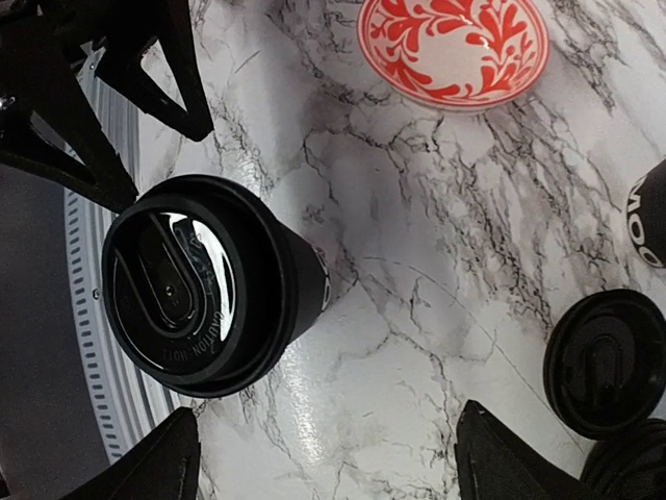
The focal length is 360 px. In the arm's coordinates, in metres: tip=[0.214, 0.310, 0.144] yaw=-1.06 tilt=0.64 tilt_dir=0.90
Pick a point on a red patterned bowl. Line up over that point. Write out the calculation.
Red patterned bowl: pixel (454, 54)
Where the gripper would land: (382, 354)
Offset right in the image ≈ 0.061 m
Offset up in the image ≈ 0.199 m
Image right, in the arm's axes = (cos(yaw), sin(yaw)) = (cos(-1.06), sin(-1.06)) = (0.489, -0.872)
Image up, in the arm's axes = (-sin(yaw), cos(yaw)) = (0.872, 0.489)
Move = offset right × image right + offset up × image up = 0.061 × (0.489, -0.872) + 0.199 × (0.872, 0.489) = (0.203, 0.044) m
Goal = tip + move = (0.214, 0.310) + (0.203, 0.044) = (0.417, 0.354) m
Length of the move = √(0.203² + 0.044²) = 0.208 m
Lined up already (within 0.02 m)? 0.208 ≥ 0.02, so no
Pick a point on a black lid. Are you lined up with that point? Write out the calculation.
Black lid: pixel (605, 365)
Where the gripper would land: (382, 354)
Offset right in the image ≈ 0.144 m
Offset up in the image ≈ -0.012 m
Image right, in the arm's axes = (cos(yaw), sin(yaw)) = (cos(-1.06), sin(-1.06)) = (0.489, -0.872)
Image up, in the arm's axes = (-sin(yaw), cos(yaw)) = (0.872, 0.489)
Move = offset right × image right + offset up × image up = 0.144 × (0.489, -0.872) + (-0.012) × (0.872, 0.489) = (0.060, -0.131) m
Goal = tip + move = (0.214, 0.310) + (0.060, -0.131) = (0.274, 0.179) m
Length of the move = √(0.060² + (-0.131)²) = 0.144 m
Lined up (within 0.02 m)? 0.144 ≥ 0.02, so no
